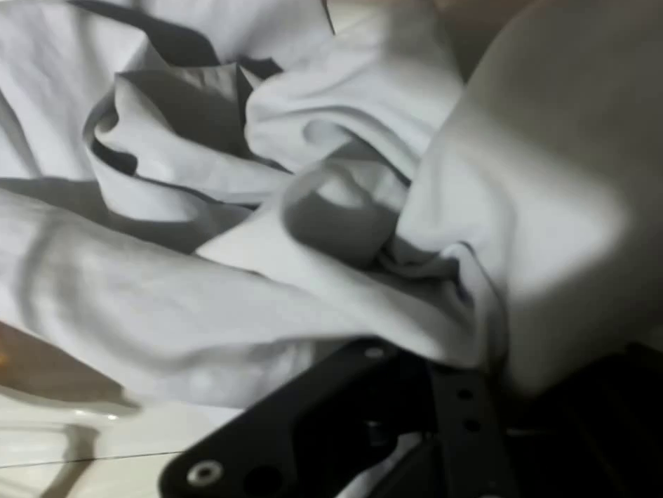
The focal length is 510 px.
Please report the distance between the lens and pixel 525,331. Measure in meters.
approximately 0.111 meters
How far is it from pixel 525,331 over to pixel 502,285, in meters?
approximately 0.012 meters
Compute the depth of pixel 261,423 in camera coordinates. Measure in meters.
approximately 0.097 meters
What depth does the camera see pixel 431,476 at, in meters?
approximately 0.084 meters
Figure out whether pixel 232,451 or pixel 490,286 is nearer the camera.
pixel 232,451
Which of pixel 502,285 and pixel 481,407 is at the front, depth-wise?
pixel 481,407
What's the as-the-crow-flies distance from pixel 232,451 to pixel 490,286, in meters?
approximately 0.067 meters
